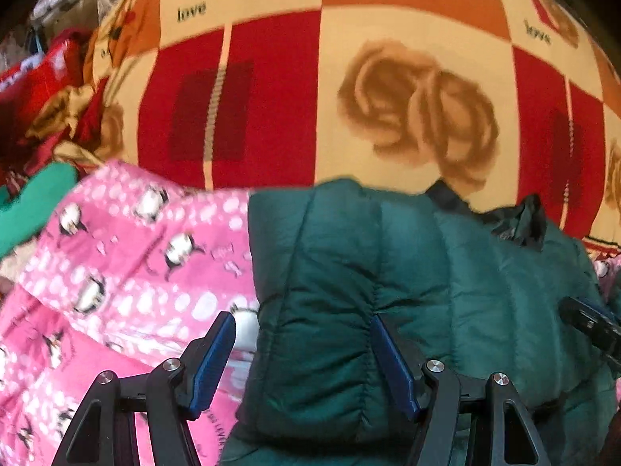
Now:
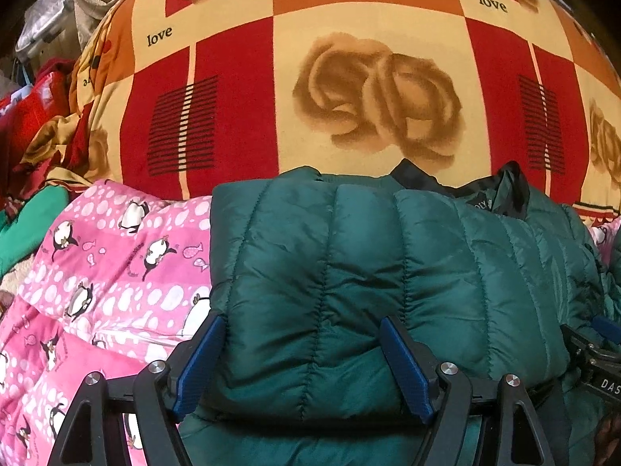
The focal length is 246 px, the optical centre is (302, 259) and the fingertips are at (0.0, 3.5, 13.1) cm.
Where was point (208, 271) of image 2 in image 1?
[248, 280]
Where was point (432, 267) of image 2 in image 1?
[472, 291]
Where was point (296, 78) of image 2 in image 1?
[342, 79]
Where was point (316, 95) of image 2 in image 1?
[361, 100]
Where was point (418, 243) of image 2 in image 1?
[460, 266]
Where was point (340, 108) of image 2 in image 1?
[385, 117]
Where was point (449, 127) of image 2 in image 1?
[485, 151]
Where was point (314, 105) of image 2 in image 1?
[359, 110]
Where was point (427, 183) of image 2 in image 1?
[459, 206]
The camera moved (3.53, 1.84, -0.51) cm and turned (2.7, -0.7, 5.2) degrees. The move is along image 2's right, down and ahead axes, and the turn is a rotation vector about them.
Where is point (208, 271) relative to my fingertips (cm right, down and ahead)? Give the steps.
Match in image 1: (248, 280)
Lens distortion: too large to triangulate
Estimated depth ~ 19.6 cm
Right of the camera ~ -7.9 cm
Down from the camera ~ 1.0 cm
From the fingertips = (right, down, depth) - fingertips = (-7.9, 1.0, 19.6) - (0.0, 3.5, 13.1) = (-7.9, -2.5, 6.5) cm
Is that point where the fingertips would close? no
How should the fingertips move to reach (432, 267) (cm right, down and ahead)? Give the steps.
Match in image 1: (472, 291)
Lens distortion: too large to triangulate
Estimated depth ~ 12.5 cm
Right of the camera ~ 7.3 cm
Down from the camera ~ 0.5 cm
From the fingertips = (right, down, depth) - fingertips = (7.3, 0.5, 12.5) - (0.0, 3.5, 13.1) = (7.3, -3.0, -0.6) cm
Is that point where the fingertips would close? no
